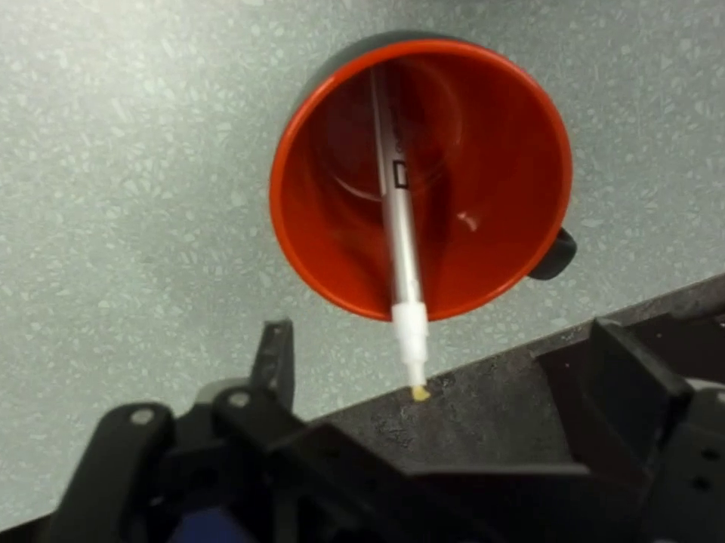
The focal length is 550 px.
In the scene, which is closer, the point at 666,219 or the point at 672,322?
the point at 666,219

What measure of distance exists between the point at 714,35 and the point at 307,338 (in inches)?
8.85

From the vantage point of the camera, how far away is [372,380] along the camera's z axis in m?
0.312

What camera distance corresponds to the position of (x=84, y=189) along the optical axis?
244mm

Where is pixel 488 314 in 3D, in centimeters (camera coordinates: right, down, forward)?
(6.6, 2.2, 29.5)

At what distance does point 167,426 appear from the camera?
105 millimetres

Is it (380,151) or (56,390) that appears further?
(56,390)

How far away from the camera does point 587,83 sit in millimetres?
239

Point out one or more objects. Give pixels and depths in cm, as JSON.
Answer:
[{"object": "mug", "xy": [508, 188], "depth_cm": 19.8}, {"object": "pen", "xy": [400, 225], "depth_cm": 18.6}]

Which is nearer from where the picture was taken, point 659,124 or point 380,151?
point 380,151

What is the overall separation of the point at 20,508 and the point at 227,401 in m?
0.329

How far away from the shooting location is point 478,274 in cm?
19.2

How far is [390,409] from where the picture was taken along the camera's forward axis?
4.487ft

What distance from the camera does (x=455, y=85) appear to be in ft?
0.708

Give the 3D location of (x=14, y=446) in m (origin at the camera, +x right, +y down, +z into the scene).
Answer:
(-0.207, 0.104, 0.318)

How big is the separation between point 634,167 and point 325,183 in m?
0.144

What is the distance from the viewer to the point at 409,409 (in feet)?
4.497

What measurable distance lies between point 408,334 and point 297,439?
0.085 metres
